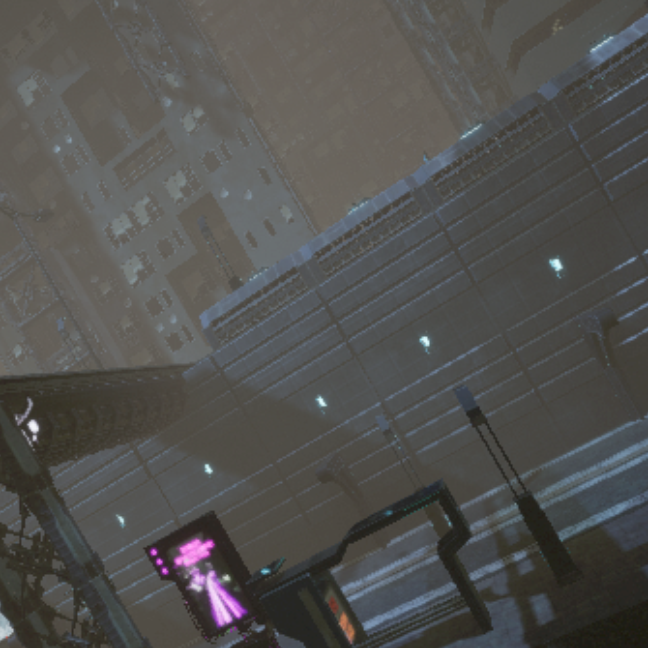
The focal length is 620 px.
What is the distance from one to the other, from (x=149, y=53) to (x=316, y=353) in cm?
2871

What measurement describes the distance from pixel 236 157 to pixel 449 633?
1427 inches

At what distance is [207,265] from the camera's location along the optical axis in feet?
153

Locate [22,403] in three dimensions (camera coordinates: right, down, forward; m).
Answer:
(-9.96, 2.63, 19.69)

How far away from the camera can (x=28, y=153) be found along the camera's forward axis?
47.7 metres

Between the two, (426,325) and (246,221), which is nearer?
(426,325)

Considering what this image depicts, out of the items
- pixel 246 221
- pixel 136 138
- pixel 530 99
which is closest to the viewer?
pixel 530 99

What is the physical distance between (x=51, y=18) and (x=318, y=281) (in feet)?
108

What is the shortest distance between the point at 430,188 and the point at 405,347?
6.90m

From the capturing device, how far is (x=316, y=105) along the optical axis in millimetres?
69668

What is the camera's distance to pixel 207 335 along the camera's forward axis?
99.3 feet

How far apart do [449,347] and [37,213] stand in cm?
2592

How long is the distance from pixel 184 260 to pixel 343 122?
97.0 ft

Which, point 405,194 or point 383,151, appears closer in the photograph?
point 405,194

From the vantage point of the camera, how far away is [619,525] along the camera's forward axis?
17054 millimetres

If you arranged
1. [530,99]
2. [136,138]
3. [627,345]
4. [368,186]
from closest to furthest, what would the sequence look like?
[627,345] < [530,99] < [136,138] < [368,186]

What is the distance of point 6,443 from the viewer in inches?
665

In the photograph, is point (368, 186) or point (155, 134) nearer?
point (155, 134)

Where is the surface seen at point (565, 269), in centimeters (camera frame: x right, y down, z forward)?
(1006, -203, 2747)

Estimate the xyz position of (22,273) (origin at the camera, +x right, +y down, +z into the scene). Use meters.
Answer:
(-22.32, -3.51, 45.75)

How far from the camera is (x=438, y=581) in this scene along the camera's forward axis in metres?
19.9

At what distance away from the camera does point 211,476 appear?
97.6ft

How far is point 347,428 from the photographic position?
28515mm
